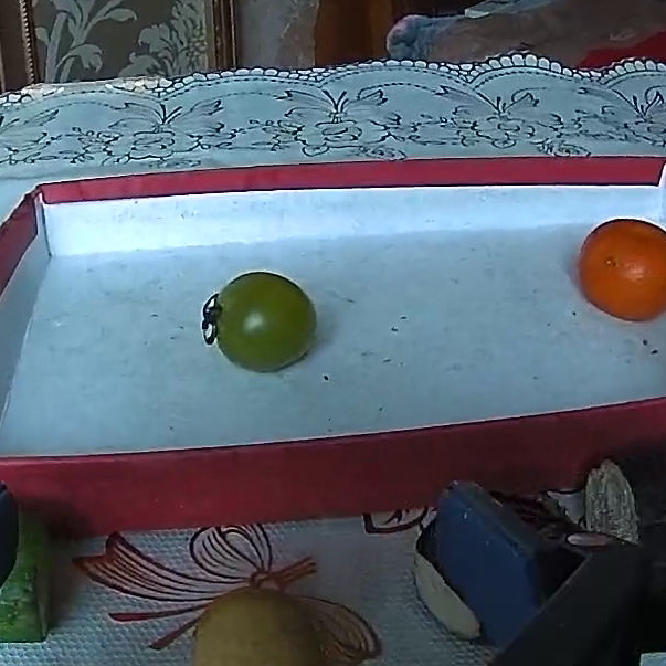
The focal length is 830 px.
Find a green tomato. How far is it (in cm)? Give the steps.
Pixel: (259, 321)
Edges: (221, 290), (303, 353)
Size in pixels = √((303 - 221)² + (353 - 290)²) = 103 px
Physical size ≈ 3.5 cm
Depth = focal length · physical size / size in pixels = 830 · 3.5 / 103 = 28.2 cm
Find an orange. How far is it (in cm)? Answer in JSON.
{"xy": [633, 266], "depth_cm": 28.9}
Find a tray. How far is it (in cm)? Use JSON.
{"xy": [461, 356], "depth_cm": 28.8}
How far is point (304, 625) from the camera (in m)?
0.169
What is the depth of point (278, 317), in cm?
27.3
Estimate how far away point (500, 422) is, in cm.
20.1
